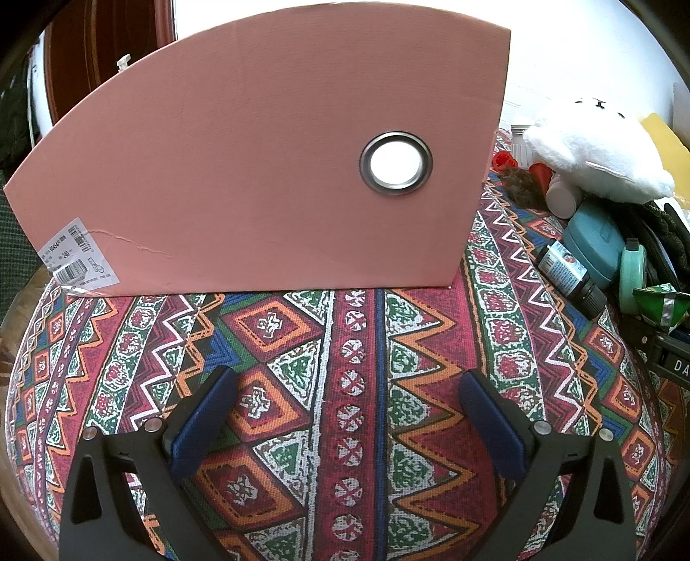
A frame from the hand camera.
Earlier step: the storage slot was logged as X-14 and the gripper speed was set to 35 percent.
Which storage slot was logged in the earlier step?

Slot X-14

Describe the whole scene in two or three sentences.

A pink file box with a round metal-rimmed hole lies on a colourful patterned cloth. A pile of mixed items, including a white plush toy and a dark bottle, sits on the right. Two gripper fingers with blue pads reach in from the bottom of the view.

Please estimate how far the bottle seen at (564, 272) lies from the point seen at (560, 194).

12.4 cm

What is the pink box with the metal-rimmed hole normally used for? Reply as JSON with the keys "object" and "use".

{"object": "pink file box", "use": "holding magazines or papers upright"}

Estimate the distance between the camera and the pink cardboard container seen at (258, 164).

9.4 cm

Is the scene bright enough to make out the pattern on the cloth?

Yes, the scene is well lit and the cloth's pattern shows clearly.

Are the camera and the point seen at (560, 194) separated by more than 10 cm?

Yes

